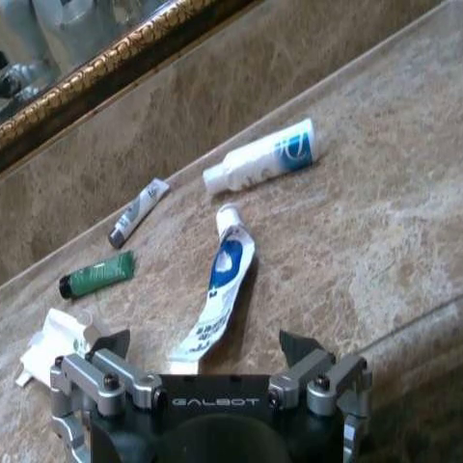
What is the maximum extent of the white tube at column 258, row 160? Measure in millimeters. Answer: 137
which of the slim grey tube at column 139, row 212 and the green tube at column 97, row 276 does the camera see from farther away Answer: slim grey tube
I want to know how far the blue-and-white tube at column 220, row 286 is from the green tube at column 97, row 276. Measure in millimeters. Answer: 177
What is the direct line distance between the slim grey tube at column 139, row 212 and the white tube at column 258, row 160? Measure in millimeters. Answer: 189
